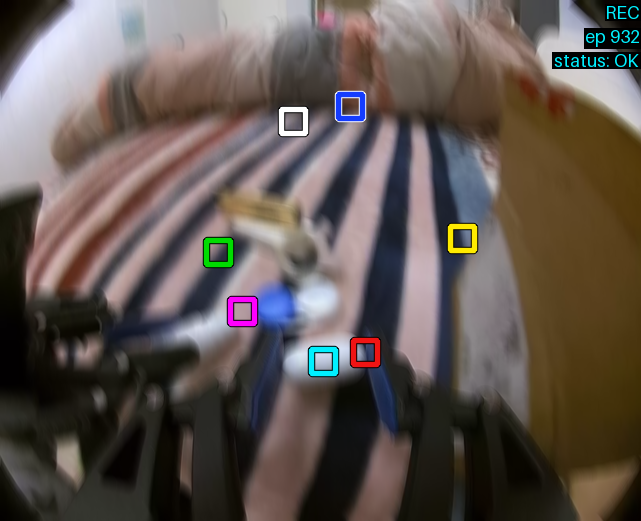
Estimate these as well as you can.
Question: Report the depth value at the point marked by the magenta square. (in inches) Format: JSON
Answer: {"result_in": 7.1}

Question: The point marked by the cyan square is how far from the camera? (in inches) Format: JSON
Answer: {"result_in": 4.3}

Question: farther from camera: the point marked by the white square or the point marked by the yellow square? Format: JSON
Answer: {"result": "point marked by the white square"}

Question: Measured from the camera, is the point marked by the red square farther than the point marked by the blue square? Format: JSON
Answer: {"result": false}

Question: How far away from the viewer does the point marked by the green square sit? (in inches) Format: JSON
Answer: {"result_in": 8.6}

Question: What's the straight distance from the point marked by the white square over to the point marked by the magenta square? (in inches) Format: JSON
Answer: {"result_in": 16.9}

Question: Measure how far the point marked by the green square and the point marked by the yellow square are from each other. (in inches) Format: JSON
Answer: {"result_in": 9.7}

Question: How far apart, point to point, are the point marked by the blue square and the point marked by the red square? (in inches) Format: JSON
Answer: {"result_in": 21.3}

